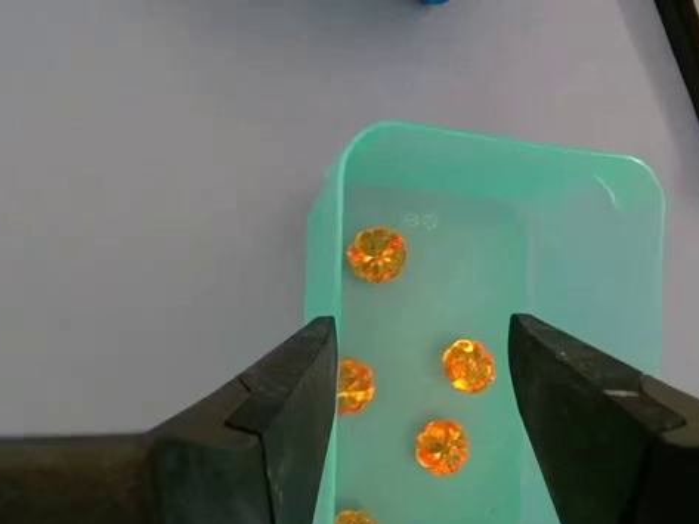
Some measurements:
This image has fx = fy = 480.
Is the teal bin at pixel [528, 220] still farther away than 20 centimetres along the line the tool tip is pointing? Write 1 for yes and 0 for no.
0

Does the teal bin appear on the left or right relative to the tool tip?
Right.

